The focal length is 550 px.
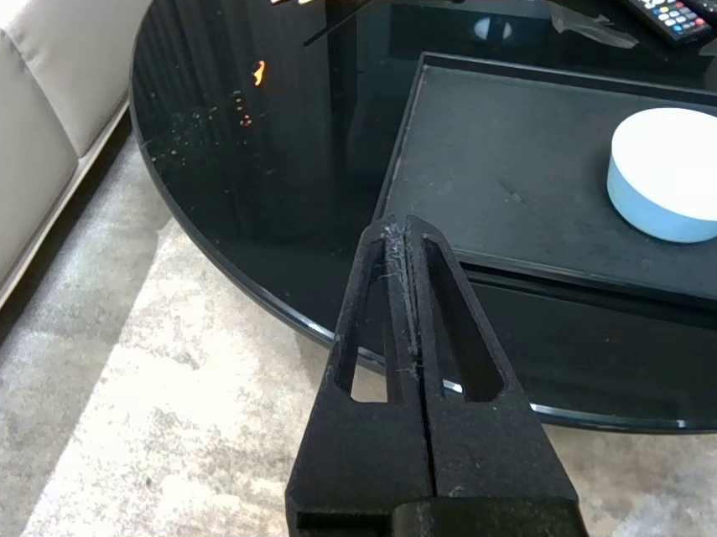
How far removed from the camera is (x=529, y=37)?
0.587m

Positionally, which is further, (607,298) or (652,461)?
(652,461)

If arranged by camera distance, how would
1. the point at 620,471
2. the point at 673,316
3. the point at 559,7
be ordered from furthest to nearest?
the point at 620,471 → the point at 559,7 → the point at 673,316

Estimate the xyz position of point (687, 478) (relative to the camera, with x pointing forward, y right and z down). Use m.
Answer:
(0.729, 0.439, 0.282)

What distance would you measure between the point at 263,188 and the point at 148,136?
128 millimetres

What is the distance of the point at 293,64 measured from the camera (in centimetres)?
56.1

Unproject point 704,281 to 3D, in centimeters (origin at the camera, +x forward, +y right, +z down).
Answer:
(39.8, 25.3, 0.9)

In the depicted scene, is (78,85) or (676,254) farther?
(78,85)

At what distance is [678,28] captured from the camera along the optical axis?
0.568m

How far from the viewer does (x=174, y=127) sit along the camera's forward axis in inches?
19.69

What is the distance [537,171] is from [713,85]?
23.5 cm

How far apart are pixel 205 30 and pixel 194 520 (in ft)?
2.011

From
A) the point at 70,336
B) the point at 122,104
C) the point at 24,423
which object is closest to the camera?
the point at 24,423

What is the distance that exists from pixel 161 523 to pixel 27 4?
0.713 meters

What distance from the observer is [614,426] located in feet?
1.137

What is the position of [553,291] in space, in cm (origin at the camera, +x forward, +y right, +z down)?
(40.3, 14.3, 1.6)

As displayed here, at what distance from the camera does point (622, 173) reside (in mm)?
400

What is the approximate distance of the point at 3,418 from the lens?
31.84 inches

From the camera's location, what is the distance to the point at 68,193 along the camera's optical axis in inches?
35.27

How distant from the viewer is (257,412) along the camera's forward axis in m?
0.798

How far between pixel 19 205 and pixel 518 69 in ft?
2.308

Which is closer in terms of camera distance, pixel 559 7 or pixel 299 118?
pixel 299 118

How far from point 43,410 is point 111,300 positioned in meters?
0.199
